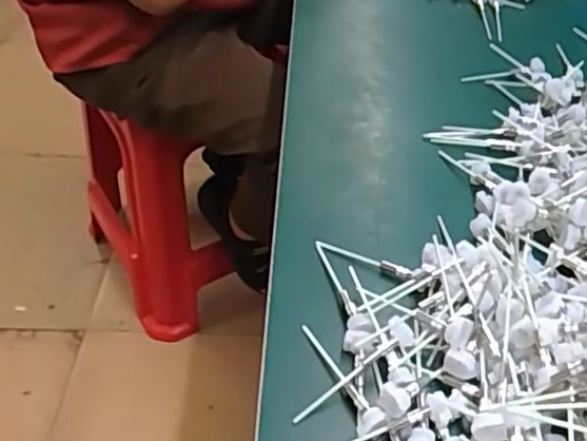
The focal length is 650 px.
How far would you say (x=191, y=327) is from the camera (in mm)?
1350

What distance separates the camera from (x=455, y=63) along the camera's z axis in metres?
0.670

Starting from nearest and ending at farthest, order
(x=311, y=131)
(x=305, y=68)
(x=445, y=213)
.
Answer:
(x=445, y=213), (x=311, y=131), (x=305, y=68)

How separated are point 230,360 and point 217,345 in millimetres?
46

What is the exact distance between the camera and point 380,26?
2.396 ft

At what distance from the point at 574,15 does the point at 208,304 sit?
0.906 metres

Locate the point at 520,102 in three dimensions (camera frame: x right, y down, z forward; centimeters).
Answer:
(21.7, -11.3, 60.3)

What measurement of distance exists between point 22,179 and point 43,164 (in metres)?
0.068

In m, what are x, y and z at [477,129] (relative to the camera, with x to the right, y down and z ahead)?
(0.168, -0.083, 0.579)

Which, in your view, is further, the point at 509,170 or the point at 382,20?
the point at 382,20

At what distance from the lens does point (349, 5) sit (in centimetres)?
75.6

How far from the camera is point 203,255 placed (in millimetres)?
1248

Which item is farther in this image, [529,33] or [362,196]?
[529,33]

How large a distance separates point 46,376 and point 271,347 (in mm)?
1038

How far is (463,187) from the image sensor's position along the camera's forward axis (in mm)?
530

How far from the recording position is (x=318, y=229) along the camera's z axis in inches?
19.67

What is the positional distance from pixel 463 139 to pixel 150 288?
34.95 inches

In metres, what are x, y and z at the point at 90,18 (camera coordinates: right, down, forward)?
(-0.264, -0.266, 0.902)

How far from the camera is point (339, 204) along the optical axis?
0.520 meters

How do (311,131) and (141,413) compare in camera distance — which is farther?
(141,413)

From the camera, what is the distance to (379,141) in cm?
57.7

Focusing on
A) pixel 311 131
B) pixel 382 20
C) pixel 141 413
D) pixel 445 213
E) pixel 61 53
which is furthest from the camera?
pixel 141 413

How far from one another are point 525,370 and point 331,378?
118 millimetres
